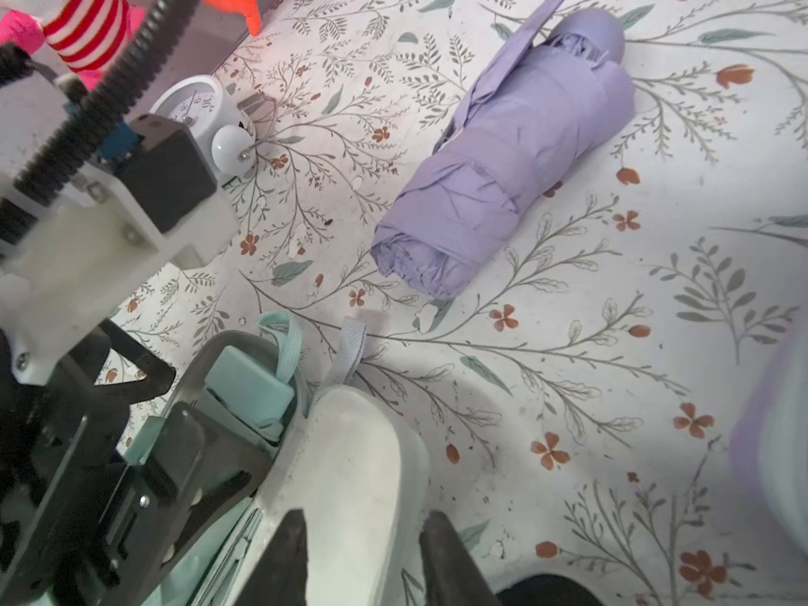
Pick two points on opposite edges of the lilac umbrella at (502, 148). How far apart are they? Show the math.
True span ≈ 6.4 cm
Opposite edges: (458, 107), (545, 190)
Span in the image = √((545 − 458)² + (190 − 107)²) = 120 px
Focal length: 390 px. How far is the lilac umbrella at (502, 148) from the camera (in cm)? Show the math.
Depth = focal length × true span / span in the image = 390 × 6.4 / 120 = 20.8 cm
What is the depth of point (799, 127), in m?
0.183
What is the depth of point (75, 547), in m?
0.129
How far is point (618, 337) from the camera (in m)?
0.177
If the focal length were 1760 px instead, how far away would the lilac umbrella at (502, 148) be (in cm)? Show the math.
Depth = focal length × true span / span in the image = 1760 × 6.4 / 120 = 93.9 cm
